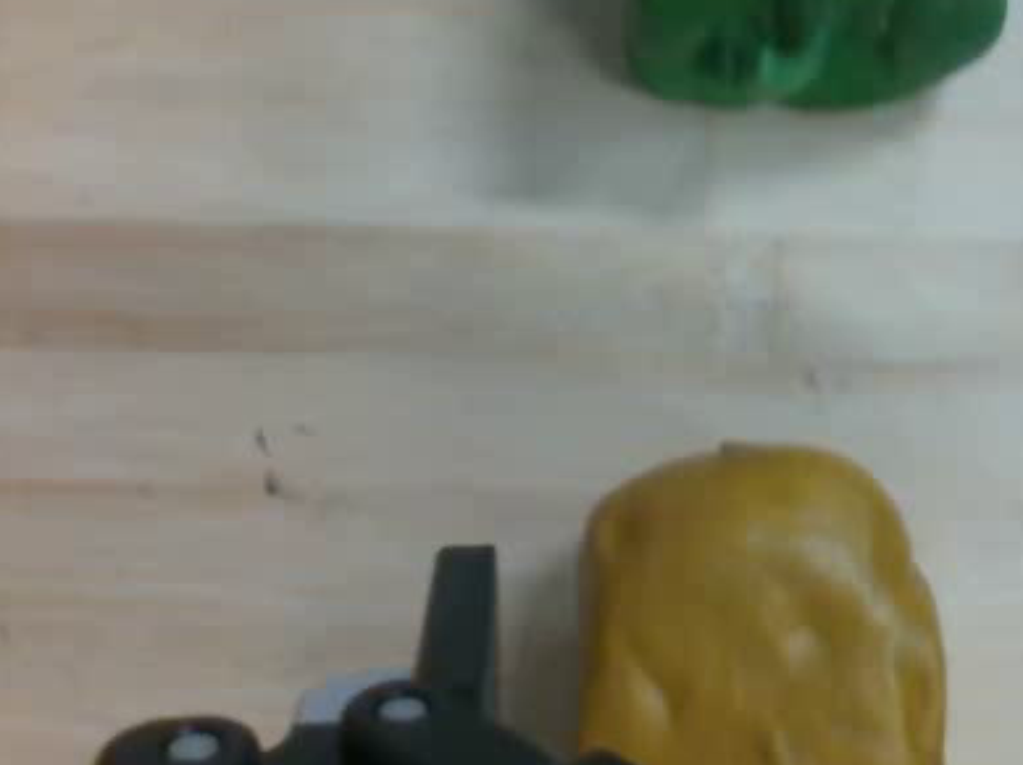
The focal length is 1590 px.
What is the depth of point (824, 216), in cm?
28.7
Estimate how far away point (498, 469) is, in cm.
27.5
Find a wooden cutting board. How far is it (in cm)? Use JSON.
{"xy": [330, 272], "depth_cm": 28.6}
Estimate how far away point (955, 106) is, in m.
0.293
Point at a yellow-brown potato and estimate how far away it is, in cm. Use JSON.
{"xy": [769, 671], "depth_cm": 22.0}
